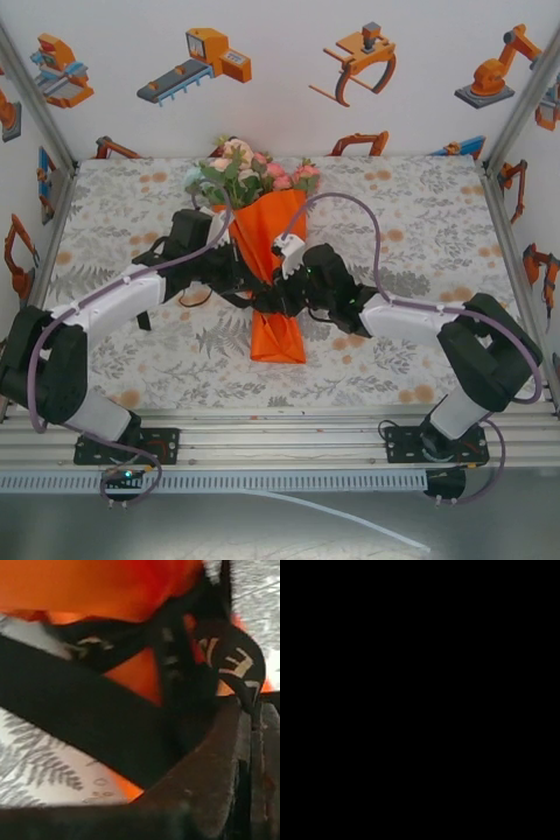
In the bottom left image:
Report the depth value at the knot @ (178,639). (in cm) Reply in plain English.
The knot @ (178,639) has a depth from the camera of 18.1 cm.
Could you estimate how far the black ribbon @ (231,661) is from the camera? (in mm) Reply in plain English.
The black ribbon @ (231,661) sits 169 mm from the camera.
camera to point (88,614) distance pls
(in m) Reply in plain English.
Point (88,614) has a depth from the camera of 0.180 m.
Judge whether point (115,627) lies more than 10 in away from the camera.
No
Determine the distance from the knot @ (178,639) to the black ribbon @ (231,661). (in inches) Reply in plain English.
The real-world distance between the knot @ (178,639) and the black ribbon @ (231,661) is approximately 0.8 in.
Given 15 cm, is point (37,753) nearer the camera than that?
No
